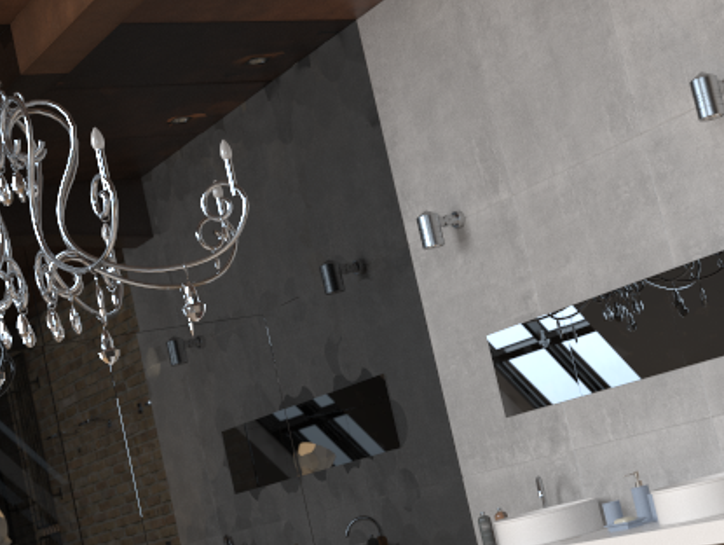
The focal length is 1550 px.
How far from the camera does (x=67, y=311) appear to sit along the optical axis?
21.3ft

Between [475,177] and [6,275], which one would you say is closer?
[6,275]

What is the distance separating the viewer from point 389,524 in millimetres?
6989

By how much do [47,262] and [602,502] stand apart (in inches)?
99.1

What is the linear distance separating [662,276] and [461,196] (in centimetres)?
134

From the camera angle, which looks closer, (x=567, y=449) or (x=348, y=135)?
(x=567, y=449)

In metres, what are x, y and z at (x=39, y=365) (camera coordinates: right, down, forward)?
(-1.28, 0.38, 6.37)

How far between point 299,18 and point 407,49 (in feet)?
1.79

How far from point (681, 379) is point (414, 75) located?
2100mm

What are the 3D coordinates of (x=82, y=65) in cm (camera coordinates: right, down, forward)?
(-118, -88, 678)

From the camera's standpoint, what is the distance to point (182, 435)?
6.59 m

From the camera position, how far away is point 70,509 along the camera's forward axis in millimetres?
6285

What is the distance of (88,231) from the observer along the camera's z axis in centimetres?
661

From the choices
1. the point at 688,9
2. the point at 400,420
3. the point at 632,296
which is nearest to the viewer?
the point at 688,9

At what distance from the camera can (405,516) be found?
277 inches

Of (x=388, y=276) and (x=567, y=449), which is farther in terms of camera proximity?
(x=388, y=276)

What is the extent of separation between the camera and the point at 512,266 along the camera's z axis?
22.1ft

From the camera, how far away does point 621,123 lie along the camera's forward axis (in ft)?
19.8

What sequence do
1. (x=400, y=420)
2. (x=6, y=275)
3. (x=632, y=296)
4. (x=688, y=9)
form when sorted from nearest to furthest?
(x=6, y=275) < (x=688, y=9) < (x=632, y=296) < (x=400, y=420)

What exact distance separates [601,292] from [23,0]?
8.56ft

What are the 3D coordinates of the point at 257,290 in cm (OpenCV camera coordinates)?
(-46, 8, 694)

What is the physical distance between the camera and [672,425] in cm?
598

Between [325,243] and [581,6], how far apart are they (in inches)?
68.0
